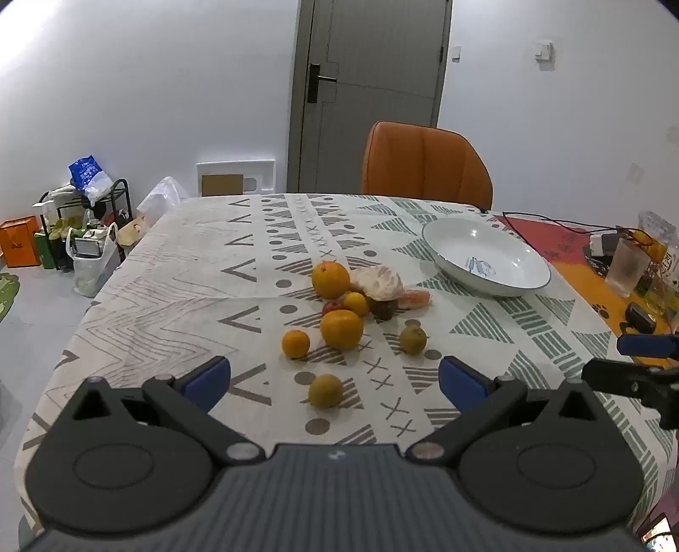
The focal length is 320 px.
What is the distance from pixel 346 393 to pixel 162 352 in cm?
17.1

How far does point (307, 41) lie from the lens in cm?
133.4

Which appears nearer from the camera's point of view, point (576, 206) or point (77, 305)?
point (576, 206)

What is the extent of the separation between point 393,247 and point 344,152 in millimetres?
1463

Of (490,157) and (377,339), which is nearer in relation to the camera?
(377,339)

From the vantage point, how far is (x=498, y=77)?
1.109 metres

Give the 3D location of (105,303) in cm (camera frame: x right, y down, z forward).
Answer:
(-26.7, 2.3, 29.2)

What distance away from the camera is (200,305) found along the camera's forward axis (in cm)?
31.6

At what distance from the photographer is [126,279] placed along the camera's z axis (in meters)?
0.337

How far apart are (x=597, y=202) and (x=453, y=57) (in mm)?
1260

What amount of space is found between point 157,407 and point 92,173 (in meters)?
1.974

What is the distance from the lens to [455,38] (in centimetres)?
133.6

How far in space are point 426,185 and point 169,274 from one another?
2.749ft

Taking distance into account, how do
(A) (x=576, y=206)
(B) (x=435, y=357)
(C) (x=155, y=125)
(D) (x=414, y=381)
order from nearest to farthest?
(D) (x=414, y=381) < (B) (x=435, y=357) < (A) (x=576, y=206) < (C) (x=155, y=125)

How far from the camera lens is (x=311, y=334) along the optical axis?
304 mm

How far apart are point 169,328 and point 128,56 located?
184.4 centimetres

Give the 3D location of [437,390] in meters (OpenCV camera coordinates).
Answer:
(0.088, 0.092, 0.255)

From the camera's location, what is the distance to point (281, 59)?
1.373 meters

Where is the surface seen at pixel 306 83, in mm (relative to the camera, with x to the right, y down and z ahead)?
(-168, -1094, 1477)

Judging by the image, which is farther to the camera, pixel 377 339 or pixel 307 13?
pixel 307 13

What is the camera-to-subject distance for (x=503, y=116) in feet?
3.780

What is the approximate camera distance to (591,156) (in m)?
0.739

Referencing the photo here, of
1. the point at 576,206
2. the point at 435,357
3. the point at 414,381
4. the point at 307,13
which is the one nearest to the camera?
the point at 414,381
